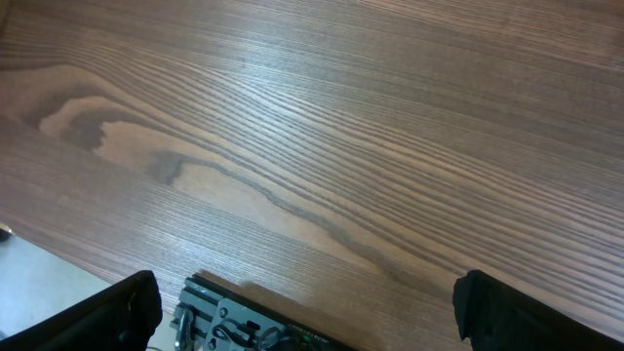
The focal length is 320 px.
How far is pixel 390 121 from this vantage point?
13.36 inches

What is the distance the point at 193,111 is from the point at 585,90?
41.8cm

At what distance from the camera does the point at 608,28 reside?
1.002ft

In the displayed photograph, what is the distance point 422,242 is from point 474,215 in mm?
58

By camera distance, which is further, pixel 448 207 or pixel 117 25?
pixel 117 25

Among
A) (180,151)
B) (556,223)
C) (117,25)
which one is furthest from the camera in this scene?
(117,25)

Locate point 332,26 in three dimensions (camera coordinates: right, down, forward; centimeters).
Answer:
(2.3, -16.9, 35.7)

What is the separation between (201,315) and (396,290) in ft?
0.696

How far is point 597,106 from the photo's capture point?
0.995 feet

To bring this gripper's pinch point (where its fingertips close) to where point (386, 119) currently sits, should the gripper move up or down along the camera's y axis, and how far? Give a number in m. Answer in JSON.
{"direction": "up", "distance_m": 0.095}

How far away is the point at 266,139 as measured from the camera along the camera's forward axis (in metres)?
0.364

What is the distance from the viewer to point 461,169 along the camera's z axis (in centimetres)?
32.3

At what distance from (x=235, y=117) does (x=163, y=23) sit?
16.1cm

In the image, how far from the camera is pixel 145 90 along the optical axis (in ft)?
1.302

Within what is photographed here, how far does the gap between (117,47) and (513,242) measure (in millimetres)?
519

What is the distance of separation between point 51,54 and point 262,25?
0.997 ft

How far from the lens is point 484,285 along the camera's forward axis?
0.285 feet

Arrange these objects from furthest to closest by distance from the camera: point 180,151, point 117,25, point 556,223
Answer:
1. point 117,25
2. point 180,151
3. point 556,223

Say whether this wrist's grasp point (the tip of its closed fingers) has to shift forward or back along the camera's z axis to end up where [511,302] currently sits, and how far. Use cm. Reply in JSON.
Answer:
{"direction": "back", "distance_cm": 2.1}

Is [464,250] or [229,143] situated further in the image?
[229,143]

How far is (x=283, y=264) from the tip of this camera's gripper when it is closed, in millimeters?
267

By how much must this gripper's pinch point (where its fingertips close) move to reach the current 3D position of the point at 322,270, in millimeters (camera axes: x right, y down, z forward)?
(11, 69, 248)

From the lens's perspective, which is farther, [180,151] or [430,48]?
[180,151]

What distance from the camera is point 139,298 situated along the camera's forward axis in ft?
0.281

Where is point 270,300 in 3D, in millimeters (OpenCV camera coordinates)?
(-47, 139, 352)

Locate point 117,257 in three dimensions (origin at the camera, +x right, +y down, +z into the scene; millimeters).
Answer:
(-243, 102, 391)

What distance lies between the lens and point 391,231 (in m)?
0.332
